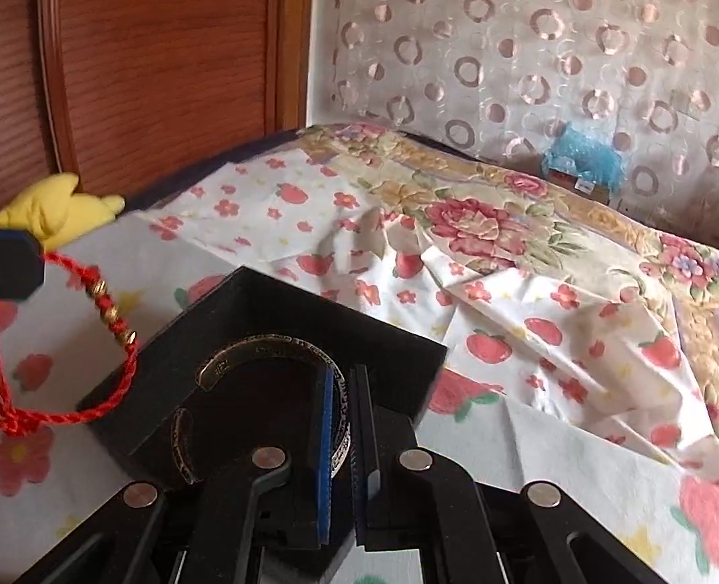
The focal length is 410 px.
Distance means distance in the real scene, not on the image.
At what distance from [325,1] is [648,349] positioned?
6.981 feet

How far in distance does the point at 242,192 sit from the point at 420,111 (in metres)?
1.38

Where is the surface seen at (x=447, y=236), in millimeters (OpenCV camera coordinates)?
(200, -126, 913)

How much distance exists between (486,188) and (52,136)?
111.4 centimetres

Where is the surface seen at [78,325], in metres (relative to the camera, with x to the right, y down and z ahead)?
(-0.209, 0.027, 0.254)

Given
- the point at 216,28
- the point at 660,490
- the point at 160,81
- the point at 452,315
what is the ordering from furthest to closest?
the point at 216,28, the point at 160,81, the point at 452,315, the point at 660,490

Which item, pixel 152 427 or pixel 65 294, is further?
pixel 65 294

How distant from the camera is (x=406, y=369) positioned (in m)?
0.20

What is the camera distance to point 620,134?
4.873 feet

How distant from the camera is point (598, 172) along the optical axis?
1.54 m

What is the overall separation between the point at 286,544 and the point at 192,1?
109.6 centimetres

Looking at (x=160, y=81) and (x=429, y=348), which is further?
(x=160, y=81)

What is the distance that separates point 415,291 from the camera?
0.74 m

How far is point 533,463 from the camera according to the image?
0.21 m

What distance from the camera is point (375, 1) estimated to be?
1664 mm

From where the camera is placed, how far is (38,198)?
45.0cm

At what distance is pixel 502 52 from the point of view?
1547mm
